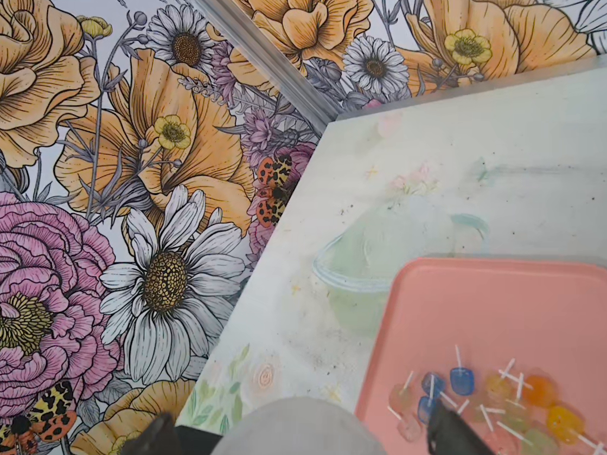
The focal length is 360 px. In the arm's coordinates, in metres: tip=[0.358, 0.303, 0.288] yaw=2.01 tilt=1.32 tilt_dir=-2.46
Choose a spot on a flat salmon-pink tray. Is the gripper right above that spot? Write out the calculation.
Flat salmon-pink tray: at (512, 307)
Where the gripper would land: (308, 426)
Error right in the picture ≈ 0.000 m
Error up in the picture ≈ 0.153 m
Picture right, in the arm's axes = (cos(yaw), sin(yaw)) = (cos(2.01), sin(2.01)) = (-0.425, 0.905)
Picture up, in the arm's axes = (-sin(yaw), cos(yaw)) = (-0.905, -0.425)
Move = error right × picture right + error up × picture up = 0.000 × (-0.425, 0.905) + 0.153 × (-0.905, -0.425) = (-0.138, -0.065) m
New position = tip + move = (0.358, 0.303) + (-0.138, -0.065) = (0.220, 0.238) m
Distance to move = √((-0.138)² + (-0.065)²) = 0.153 m
Lined up (within 0.02 m)? 0.153 ≥ 0.02, so no
